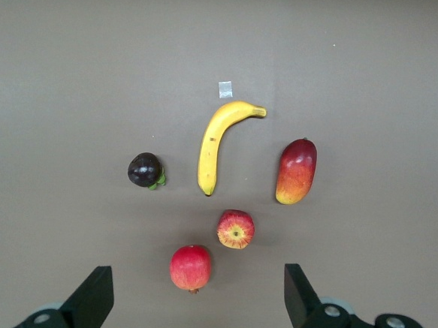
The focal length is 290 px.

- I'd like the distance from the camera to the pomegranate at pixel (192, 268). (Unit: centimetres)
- 50.9 centimeters
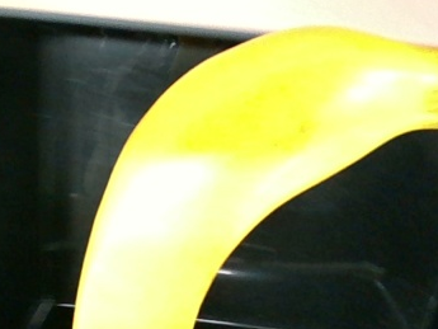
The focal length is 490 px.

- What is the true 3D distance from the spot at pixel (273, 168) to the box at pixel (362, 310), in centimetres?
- 31.7 centimeters
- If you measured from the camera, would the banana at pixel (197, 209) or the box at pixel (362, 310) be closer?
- The banana
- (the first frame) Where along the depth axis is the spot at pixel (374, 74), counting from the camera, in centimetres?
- 53.3 centimeters
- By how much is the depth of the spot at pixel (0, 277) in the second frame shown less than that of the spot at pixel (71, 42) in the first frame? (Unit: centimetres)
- 25.9 centimeters
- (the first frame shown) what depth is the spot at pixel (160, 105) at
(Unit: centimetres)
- 55.1 centimeters
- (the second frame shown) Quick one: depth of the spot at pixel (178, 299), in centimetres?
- 11.7 centimeters
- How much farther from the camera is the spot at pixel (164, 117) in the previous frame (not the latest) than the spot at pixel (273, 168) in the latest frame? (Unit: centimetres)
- 44.3 centimeters
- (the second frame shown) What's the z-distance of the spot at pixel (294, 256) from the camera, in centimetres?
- 37.4 centimeters
